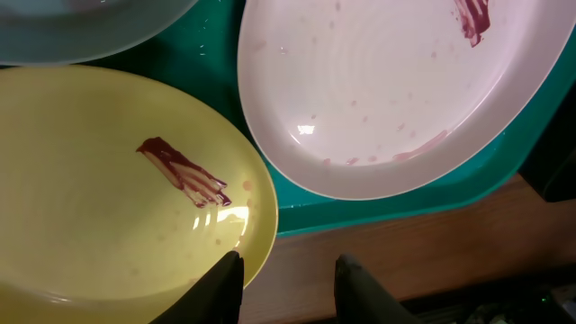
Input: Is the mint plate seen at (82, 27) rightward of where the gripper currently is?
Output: No.
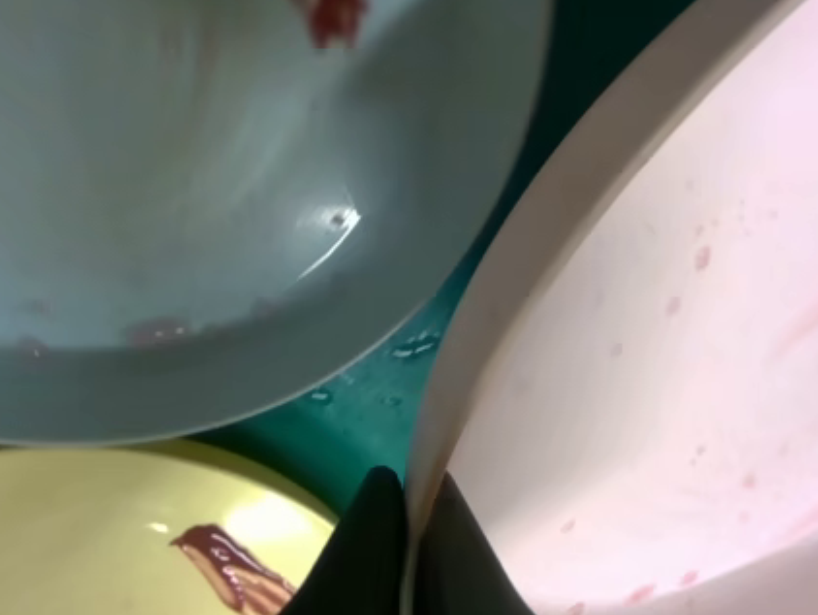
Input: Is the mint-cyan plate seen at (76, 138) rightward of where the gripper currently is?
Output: No.
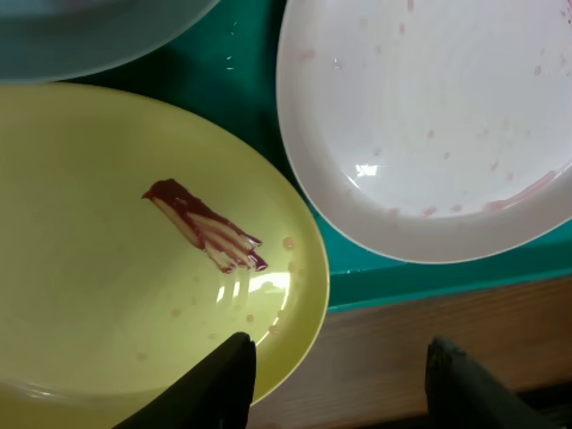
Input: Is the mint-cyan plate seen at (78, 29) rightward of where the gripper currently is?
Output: No.
